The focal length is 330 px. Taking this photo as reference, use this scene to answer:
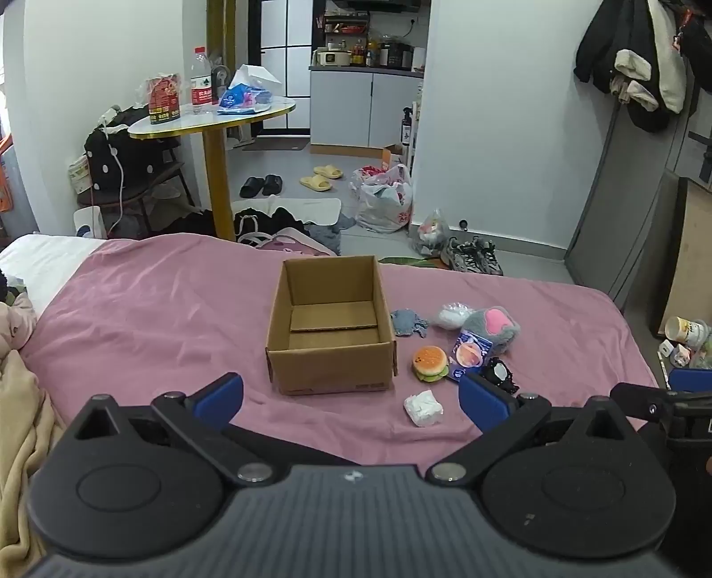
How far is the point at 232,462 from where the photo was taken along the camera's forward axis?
63mm

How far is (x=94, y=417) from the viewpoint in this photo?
0.228 feet

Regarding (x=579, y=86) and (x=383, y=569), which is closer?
(x=383, y=569)

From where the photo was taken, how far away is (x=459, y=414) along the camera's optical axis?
1.333ft

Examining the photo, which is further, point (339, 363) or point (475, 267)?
point (475, 267)

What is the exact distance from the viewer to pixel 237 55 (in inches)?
93.12

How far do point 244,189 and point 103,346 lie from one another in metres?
1.61

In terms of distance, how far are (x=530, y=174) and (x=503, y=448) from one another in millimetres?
1624

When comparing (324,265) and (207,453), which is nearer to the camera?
(207,453)

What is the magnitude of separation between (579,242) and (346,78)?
1.95 m

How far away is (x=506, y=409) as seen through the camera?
0.09 meters

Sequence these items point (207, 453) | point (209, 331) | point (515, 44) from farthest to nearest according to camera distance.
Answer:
point (515, 44), point (209, 331), point (207, 453)

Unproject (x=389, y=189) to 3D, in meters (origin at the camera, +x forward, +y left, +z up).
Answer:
(1.465, -0.171, 0.494)

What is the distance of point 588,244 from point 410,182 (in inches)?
38.01

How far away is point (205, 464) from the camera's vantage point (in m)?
0.06

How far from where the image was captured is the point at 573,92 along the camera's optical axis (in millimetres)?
1002

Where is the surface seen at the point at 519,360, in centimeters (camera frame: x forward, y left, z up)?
(48.0, -27.0, -10.4)

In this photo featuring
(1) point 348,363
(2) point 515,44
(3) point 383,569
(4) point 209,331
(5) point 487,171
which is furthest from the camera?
(5) point 487,171

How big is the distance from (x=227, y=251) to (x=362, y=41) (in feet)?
8.35

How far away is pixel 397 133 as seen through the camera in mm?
2343

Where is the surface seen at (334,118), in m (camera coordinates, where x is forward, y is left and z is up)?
(2.332, 0.137, 1.397)

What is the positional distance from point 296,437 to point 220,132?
95.7 centimetres

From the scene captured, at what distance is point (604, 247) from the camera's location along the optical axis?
1187 mm
